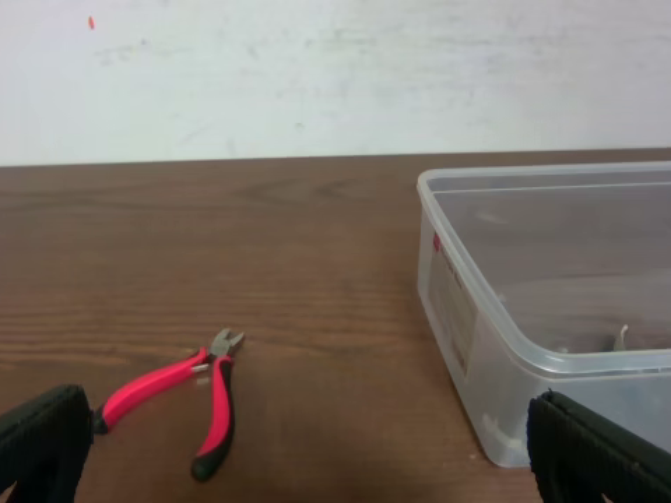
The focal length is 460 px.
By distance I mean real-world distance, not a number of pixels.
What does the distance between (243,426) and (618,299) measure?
304mm

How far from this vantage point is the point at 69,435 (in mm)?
85

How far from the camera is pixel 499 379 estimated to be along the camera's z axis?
221 mm

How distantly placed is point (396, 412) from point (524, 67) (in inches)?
18.44

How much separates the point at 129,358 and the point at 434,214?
0.741 feet

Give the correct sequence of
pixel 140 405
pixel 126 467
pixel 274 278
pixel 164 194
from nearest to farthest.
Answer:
1. pixel 126 467
2. pixel 140 405
3. pixel 274 278
4. pixel 164 194

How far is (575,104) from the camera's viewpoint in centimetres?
59.2

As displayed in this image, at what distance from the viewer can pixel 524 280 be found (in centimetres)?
38.3

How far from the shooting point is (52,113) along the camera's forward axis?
531mm

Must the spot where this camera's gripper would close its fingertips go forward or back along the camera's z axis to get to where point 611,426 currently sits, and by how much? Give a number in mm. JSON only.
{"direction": "back", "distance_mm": 17}

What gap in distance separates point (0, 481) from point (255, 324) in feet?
0.893

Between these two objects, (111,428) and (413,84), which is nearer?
(111,428)

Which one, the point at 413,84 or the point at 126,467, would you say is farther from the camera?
the point at 413,84

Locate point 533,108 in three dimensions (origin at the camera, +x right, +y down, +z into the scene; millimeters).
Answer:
(251, -183, 590)

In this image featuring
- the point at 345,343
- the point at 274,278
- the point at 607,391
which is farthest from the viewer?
the point at 274,278

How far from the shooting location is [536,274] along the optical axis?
0.388m

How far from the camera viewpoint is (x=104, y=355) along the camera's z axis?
0.306m

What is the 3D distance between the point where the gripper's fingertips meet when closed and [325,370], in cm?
21.4

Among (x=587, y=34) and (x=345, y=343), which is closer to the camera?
(x=345, y=343)

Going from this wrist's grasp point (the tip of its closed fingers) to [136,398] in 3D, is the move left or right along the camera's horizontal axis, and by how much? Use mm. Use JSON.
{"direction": "left", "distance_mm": 118}

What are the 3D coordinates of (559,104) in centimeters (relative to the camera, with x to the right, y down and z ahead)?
(28.5, -18.8, 59.0)

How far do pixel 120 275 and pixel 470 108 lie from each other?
45.4 centimetres

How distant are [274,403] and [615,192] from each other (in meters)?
0.302

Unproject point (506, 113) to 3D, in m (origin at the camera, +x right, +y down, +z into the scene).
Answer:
(0.218, -0.176, 0.591)

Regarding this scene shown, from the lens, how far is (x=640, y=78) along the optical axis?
58.3 cm

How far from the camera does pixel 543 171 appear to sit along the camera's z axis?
1.118 feet

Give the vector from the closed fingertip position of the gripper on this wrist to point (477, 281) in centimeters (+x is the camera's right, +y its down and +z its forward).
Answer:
(7.6, -1.9, 13.3)
